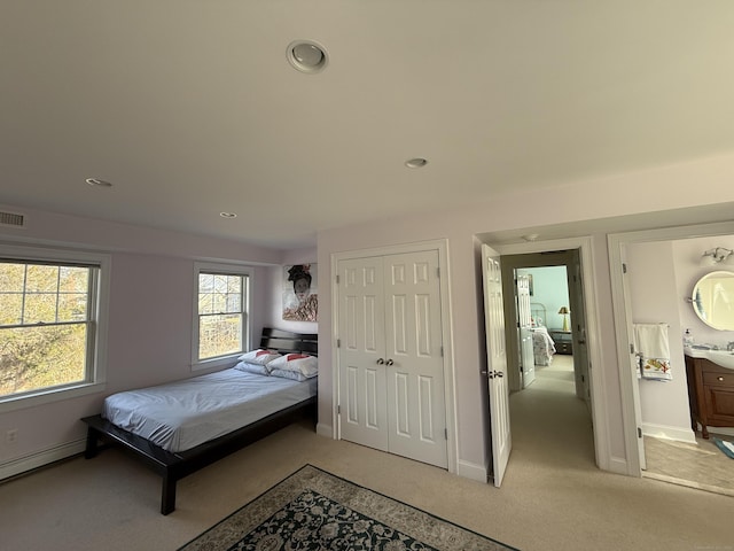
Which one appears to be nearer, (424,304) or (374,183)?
(374,183)

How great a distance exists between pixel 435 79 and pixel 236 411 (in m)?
3.04

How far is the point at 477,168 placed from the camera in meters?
1.98

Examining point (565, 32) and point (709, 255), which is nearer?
point (565, 32)

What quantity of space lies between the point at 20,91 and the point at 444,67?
175cm

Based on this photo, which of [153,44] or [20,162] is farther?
[20,162]

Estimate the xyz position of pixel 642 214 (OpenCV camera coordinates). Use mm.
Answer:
(1960, -436, 2109)

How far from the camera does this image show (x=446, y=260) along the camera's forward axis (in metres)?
2.75

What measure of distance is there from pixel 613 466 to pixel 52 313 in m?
5.47

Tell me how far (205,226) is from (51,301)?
1663mm

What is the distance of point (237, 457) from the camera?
9.66ft

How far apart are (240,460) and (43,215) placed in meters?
2.93

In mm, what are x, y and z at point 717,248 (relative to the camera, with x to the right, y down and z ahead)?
(3874, -298, 3283)

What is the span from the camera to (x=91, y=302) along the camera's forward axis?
3299 millimetres

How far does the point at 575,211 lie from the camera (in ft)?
7.45

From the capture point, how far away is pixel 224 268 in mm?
4605

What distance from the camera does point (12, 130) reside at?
4.97 ft

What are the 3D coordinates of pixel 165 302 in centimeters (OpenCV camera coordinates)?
(-262, 35, 386)

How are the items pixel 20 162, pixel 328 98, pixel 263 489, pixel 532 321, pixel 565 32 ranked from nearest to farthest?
pixel 565 32, pixel 328 98, pixel 20 162, pixel 263 489, pixel 532 321

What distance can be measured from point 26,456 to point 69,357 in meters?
0.89

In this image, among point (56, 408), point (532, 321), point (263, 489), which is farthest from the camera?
point (532, 321)

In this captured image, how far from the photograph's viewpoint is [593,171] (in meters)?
2.06

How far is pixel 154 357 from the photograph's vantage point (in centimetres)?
371
